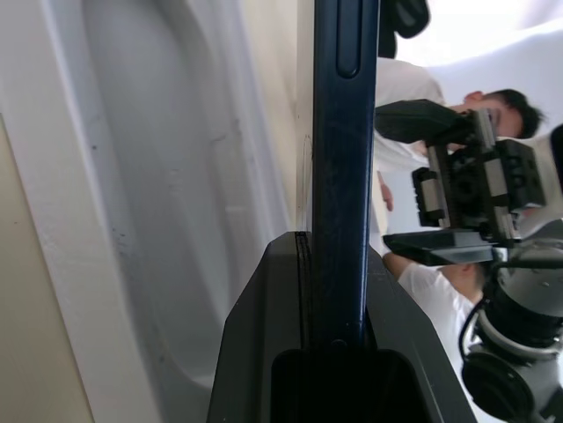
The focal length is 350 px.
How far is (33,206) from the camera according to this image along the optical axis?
0.271 feet

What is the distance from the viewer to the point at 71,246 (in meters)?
0.084

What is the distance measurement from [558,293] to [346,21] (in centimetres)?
28.5

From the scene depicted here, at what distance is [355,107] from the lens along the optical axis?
5.8 centimetres

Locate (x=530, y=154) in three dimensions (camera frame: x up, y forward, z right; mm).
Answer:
(32, 188, 137)

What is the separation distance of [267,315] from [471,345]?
1.005ft

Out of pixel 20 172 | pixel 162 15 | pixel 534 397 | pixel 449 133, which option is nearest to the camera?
pixel 20 172

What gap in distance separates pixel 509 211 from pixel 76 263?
7.77 inches

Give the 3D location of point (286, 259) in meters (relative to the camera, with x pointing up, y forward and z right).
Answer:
(-0.010, 0.075, 0.001)

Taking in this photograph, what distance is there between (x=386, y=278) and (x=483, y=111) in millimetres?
172

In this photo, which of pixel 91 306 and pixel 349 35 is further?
pixel 91 306

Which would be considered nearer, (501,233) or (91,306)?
(91,306)

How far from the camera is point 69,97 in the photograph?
0.082m

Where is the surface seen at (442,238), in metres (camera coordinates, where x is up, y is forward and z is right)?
(-0.012, 0.168, 0.078)

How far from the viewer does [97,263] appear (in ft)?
0.276

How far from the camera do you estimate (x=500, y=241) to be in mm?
184

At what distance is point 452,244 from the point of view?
16.8 cm

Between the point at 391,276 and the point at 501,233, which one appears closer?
the point at 391,276

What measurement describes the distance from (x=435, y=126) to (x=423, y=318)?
150 mm

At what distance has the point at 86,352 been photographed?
3.36 inches

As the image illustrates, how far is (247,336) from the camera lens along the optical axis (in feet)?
0.199

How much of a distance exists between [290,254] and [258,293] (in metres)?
0.012

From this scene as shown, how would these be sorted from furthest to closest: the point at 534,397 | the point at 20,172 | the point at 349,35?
1. the point at 534,397
2. the point at 20,172
3. the point at 349,35
